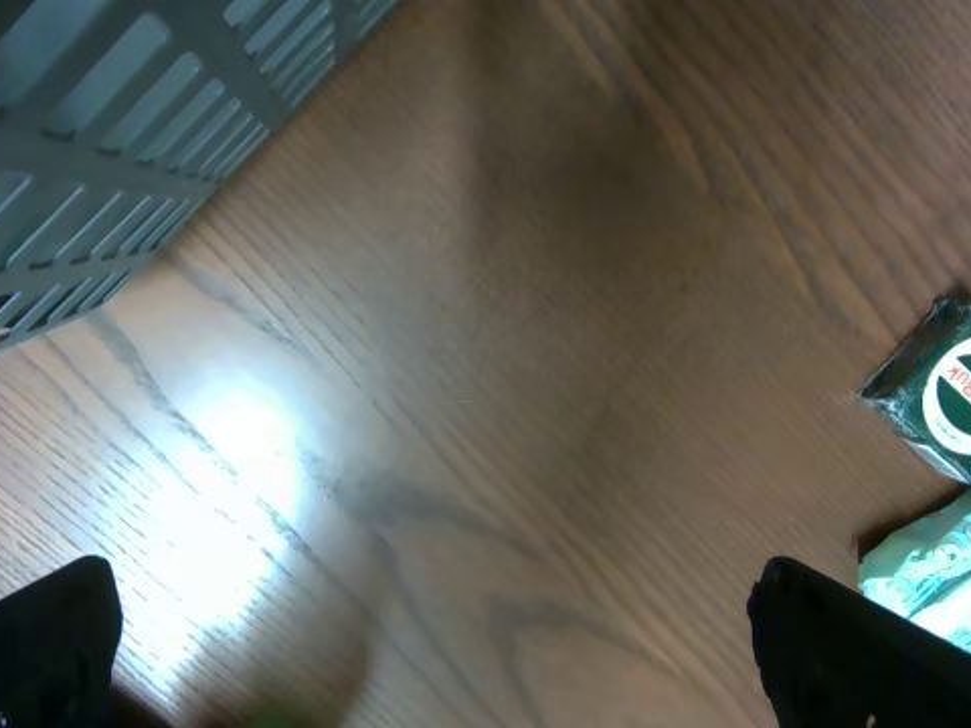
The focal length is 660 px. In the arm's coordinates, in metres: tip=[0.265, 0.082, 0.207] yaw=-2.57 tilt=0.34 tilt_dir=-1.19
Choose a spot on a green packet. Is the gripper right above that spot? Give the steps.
Green packet: at (965, 391)
Spot straight below the gripper: (397, 382)
Gap right in the picture ≈ 0.260 m
Gap up in the picture ≈ 0.001 m
Picture right, in the arm's axes = (cos(yaw), sin(yaw)) = (cos(-2.57), sin(-2.57)) = (-0.841, -0.541)
Picture up, in the arm's axes = (-sin(yaw), cos(yaw)) = (0.541, -0.841)
Move = gap right × picture right + gap up × picture up = 0.260 × (-0.841, -0.541) + 0.001 × (0.541, -0.841) = (-0.218, -0.142) m
Target = tip + move = (0.265, 0.082) + (-0.218, -0.142) = (0.047, -0.060) m
Length of the move = √((-0.218)² + (-0.142)²) = 0.260 m
Lined up (within 0.02 m)? 0.260 ≥ 0.02, so no
